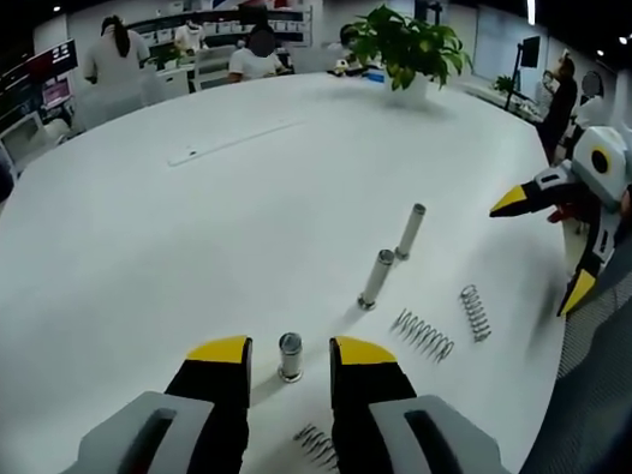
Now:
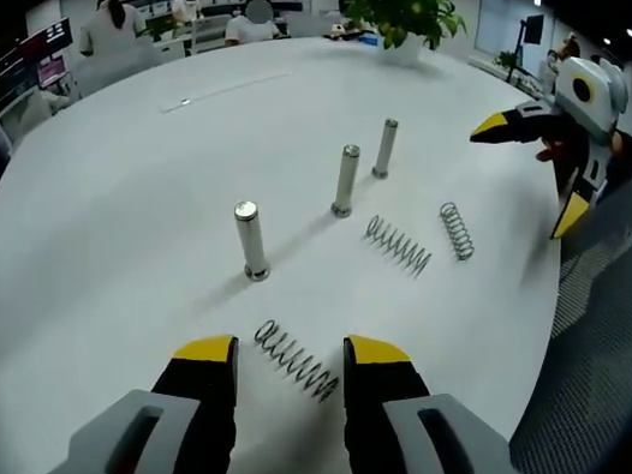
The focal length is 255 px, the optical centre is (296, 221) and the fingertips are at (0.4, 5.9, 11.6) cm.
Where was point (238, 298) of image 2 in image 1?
[273, 399]
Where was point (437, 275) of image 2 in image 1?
[457, 360]
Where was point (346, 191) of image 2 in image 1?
[376, 289]
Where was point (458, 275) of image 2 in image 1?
[474, 356]
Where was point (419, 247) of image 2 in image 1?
[442, 337]
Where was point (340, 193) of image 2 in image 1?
[369, 290]
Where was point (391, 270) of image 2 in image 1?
[414, 360]
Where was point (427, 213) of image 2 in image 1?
[447, 294]
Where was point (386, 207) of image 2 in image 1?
[409, 292]
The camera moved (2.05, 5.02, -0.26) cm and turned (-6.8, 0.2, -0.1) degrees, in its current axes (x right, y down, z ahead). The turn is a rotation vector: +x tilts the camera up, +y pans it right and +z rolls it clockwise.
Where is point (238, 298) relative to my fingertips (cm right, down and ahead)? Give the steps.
In image 1: (273, 399)
Lens distortion: too large to triangulate
Depth ≈ 15.0 cm
Right of the camera ≈ -3.6 cm
Down from the camera ≈ 4.8 cm
Offset = (right, down, depth) - fingertips = (-3.6, 4.8, 15.0) - (0.4, 5.9, 11.6) = (-4.0, -1.1, 3.4) cm
Between the fingers? no
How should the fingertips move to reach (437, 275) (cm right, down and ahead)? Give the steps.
In image 1: (457, 360)
Lens distortion: too large to triangulate
Depth ≈ 15.9 cm
Right of the camera ≈ 10.1 cm
Down from the camera ≈ 3.9 cm
Offset = (right, down, depth) - fingertips = (10.1, 3.9, 15.9) - (0.4, 5.9, 11.6) = (9.7, -2.0, 4.3) cm
Between the fingers? no
